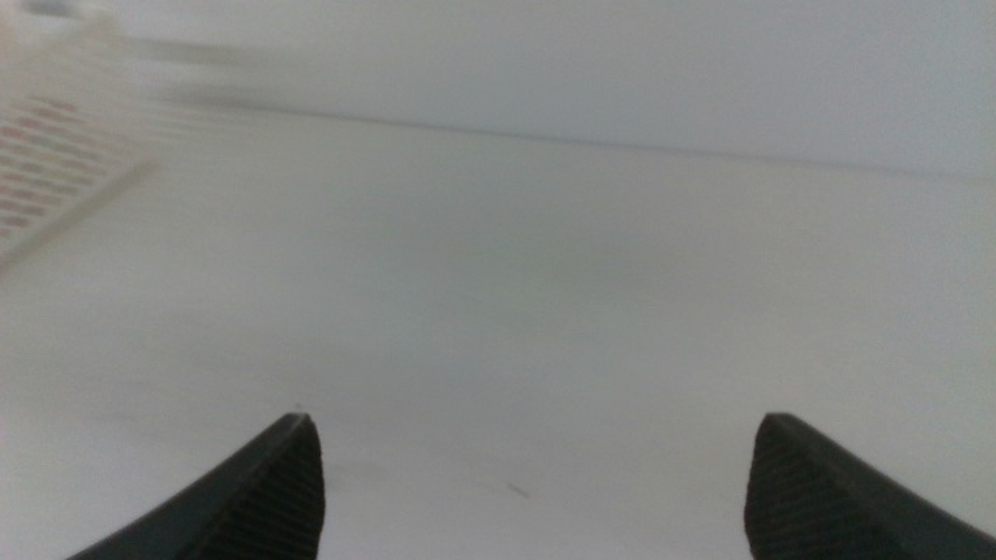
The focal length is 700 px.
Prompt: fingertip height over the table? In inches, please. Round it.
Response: 8

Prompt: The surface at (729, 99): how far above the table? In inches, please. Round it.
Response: 2

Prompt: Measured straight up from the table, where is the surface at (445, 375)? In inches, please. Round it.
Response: 0

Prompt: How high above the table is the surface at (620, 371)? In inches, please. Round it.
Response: 0

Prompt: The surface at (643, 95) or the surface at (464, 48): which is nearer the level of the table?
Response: surface at (643, 95)

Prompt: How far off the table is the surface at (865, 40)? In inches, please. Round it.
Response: 4

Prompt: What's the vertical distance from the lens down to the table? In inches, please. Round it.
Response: 12

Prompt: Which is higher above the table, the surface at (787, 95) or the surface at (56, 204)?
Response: surface at (787, 95)

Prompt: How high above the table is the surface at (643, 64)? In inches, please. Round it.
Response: 3

